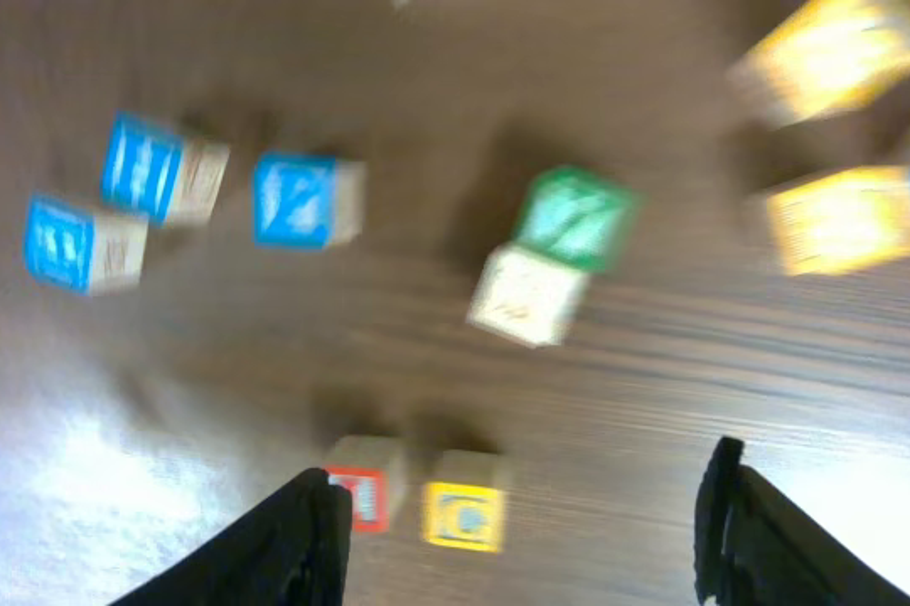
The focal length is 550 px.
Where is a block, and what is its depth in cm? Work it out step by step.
Location: (83, 243)
Edge pixels: (72, 291), (92, 210)
Span in the image = √((92 - 72)² + (291 - 210)²) = 83 px
Real span ≈ 3.5 cm
Distance from the camera = focal length × real span / span in the image = 550 × 3.5 / 83 = 23.2 cm
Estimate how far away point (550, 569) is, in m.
0.260
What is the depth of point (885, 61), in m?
0.173
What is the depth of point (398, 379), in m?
0.251
